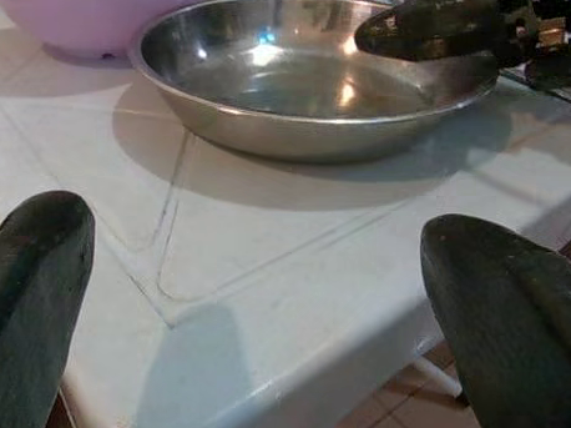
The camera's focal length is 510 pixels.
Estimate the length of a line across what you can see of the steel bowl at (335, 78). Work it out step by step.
Real size ~ 14.0 cm
Edge pixels: (150, 78), (495, 78)
Size in the image = 495 - 150 = 345 px
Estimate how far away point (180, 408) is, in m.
0.118
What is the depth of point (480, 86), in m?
0.199
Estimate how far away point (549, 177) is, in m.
0.194
